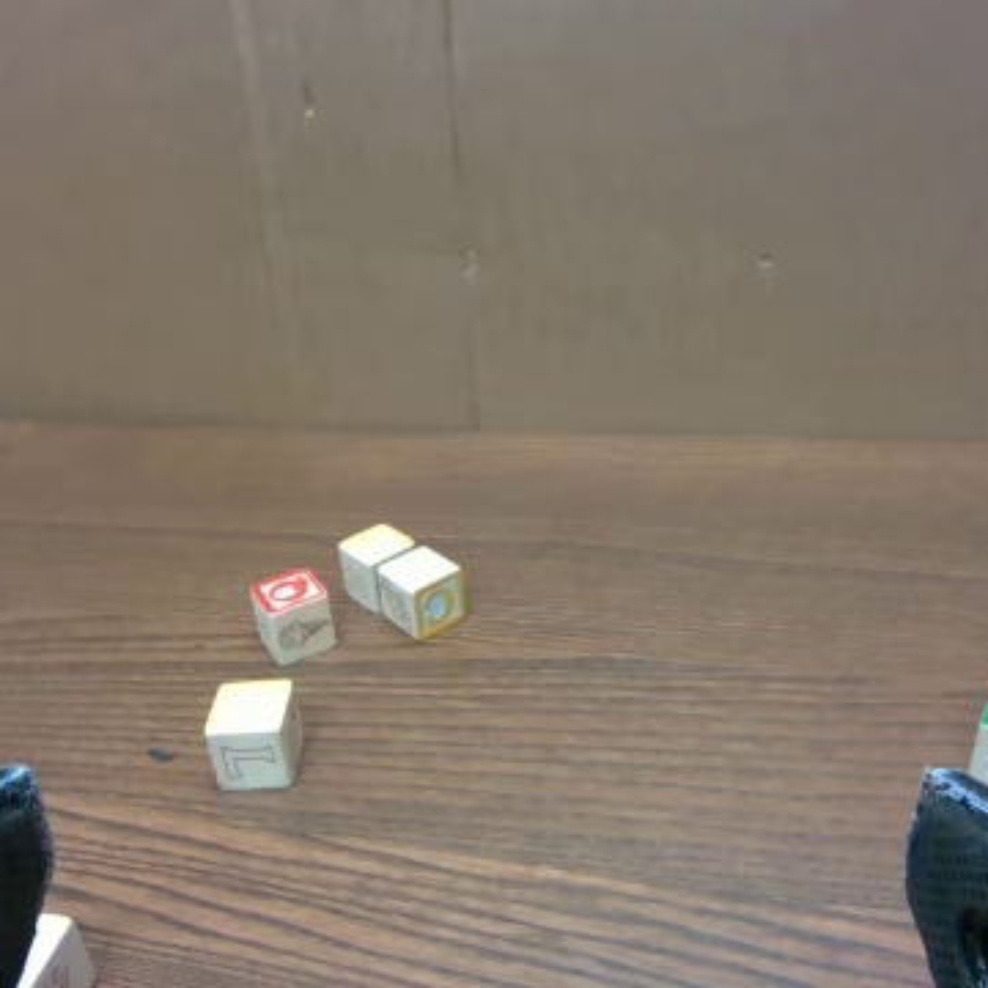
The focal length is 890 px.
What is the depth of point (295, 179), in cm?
61.1
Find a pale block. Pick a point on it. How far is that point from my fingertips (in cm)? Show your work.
Where the fingertips would meet: pixel (470, 817), depth ~ 9.5 cm
Pale block: pixel (295, 607), depth ~ 41.5 cm
Forward = object depth - fingertip depth = 41.5 - 9.5 = 32.0 cm
Right of the fingertips ~ -8.2 cm
Down from the fingertips ~ 2.0 cm
Total distance = sqrt(forward**2 + right**2 + down**2) = sqrt(32.0**2 + (-8.2)**2 + 2.0**2) = 33.1 cm
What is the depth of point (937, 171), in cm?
51.3
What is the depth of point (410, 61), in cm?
55.9
